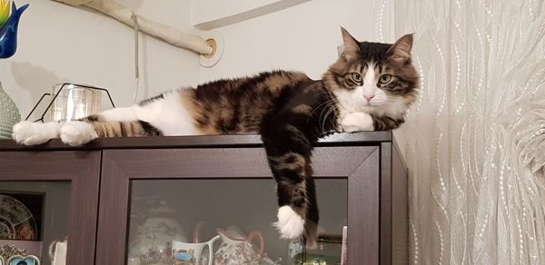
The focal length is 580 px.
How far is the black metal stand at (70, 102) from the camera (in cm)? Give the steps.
Opposite edges: (27, 114), (115, 107)
Physical span ~ 22.3 cm
Apparent span = sqrt((115 - 27)**2 + (114 - 107)**2) = 88 px
Distance from the camera = focal length * physical span / apparent span = 580 * 22.3 / 88 = 147.0 cm
